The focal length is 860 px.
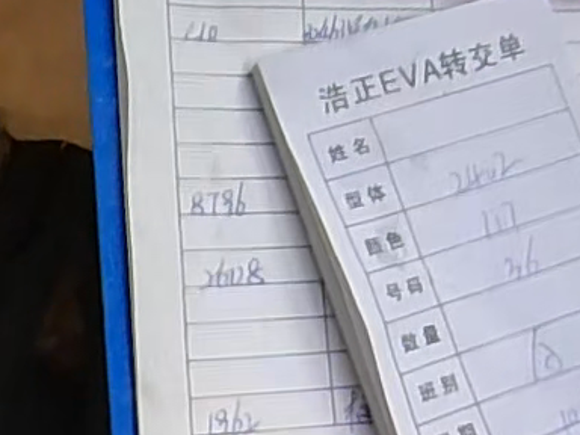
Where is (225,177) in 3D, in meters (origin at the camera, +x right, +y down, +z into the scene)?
(-0.017, -0.010, 0.224)

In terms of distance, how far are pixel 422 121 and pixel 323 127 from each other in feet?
0.089

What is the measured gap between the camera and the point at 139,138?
215 millimetres

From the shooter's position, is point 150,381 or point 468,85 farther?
point 468,85

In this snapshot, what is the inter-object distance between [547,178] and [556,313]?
0.118 feet

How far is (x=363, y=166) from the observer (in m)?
0.225

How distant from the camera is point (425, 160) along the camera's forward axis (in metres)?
0.230

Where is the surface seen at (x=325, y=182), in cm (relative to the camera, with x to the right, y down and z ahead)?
(0.9, -0.9, 22.0)

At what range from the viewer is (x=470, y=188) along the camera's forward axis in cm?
23.3

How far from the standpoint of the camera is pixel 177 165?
0.220 metres

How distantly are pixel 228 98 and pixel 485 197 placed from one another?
0.072 meters

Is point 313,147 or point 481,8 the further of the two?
point 481,8

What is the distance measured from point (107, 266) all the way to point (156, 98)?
0.044m

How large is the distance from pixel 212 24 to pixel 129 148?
42mm

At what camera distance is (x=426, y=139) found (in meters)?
0.231

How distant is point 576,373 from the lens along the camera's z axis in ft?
0.736

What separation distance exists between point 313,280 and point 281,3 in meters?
0.075

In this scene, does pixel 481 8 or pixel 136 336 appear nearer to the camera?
pixel 136 336

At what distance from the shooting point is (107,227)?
0.213 metres

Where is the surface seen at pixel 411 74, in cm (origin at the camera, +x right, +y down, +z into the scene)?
(3.2, -3.7, 23.4)

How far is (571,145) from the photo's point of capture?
241 millimetres
